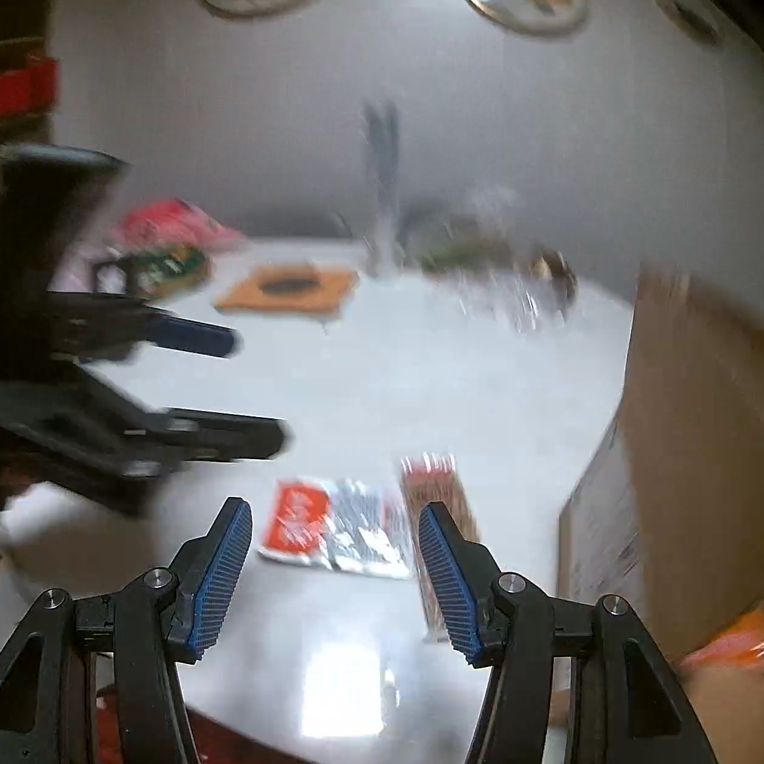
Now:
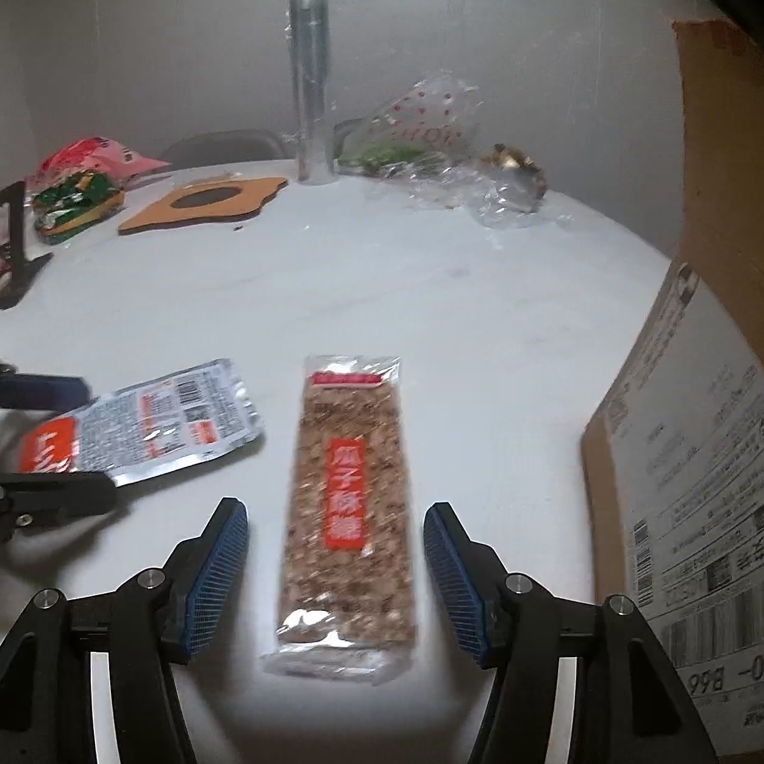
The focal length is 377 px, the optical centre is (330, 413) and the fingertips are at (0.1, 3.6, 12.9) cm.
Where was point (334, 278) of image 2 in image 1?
[402, 385]
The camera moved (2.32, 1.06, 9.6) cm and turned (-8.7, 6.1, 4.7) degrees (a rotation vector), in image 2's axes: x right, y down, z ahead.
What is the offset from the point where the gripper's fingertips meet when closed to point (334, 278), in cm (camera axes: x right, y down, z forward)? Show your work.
Same point in image 1: (402, 385)
Lens distortion: too large to triangulate
Estimated depth ≈ 25.3 cm
Right of the camera ≈ 0.3 cm
Down from the camera ≈ -9.5 cm
Offset = (right, down, depth) - fingertips = (0.3, -9.5, 25.3) - (0.1, 3.6, 12.9) = (0.2, -13.1, 12.4) cm
Would closing now pinch that exact spot? no
